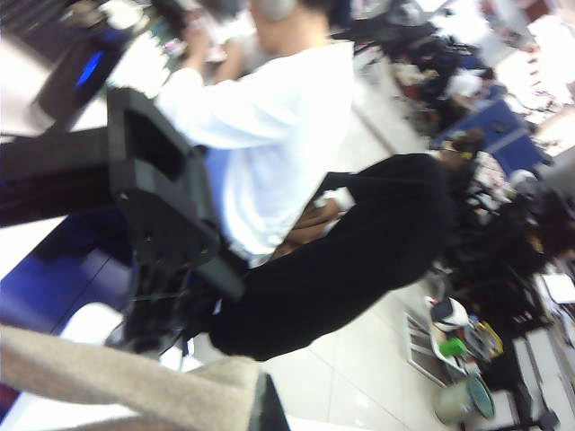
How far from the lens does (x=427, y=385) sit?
2.79 m

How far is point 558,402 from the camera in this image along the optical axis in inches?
94.32

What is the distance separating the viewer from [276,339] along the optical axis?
1024mm

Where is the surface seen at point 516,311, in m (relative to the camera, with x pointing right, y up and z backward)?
(1.682, -0.720, -3.123)

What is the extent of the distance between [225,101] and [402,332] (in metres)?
2.59

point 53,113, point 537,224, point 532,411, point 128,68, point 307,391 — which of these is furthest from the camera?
point 537,224

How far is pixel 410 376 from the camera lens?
2.69 meters

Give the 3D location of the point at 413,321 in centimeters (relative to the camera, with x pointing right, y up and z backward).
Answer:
(91.2, -81.2, -314.9)

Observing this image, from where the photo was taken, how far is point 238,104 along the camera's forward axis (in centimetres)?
76.8

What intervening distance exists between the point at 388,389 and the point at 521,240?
1.54 m

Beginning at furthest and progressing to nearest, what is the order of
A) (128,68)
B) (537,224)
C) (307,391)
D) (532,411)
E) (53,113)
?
1. (537,224)
2. (532,411)
3. (307,391)
4. (128,68)
5. (53,113)

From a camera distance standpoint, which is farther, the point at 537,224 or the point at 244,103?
the point at 537,224

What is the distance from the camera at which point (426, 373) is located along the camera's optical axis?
284.9cm

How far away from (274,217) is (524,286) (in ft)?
9.52

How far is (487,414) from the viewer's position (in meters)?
2.56

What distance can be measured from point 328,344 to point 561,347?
166.7 cm

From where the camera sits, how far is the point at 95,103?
80.5 cm

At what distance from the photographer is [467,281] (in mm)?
3337

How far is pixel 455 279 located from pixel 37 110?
3.31 meters

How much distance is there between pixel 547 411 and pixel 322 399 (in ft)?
4.71

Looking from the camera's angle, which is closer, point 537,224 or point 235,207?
point 235,207

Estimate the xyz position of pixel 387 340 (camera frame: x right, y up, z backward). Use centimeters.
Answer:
(61.9, -83.2, -273.6)

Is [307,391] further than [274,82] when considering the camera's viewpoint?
Yes
